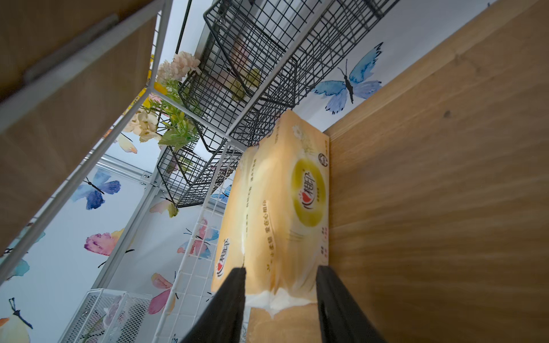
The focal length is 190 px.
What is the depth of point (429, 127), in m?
0.105
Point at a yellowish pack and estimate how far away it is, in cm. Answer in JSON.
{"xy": [273, 233], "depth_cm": 11.3}
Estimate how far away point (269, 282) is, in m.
0.104
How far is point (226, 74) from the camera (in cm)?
34.3
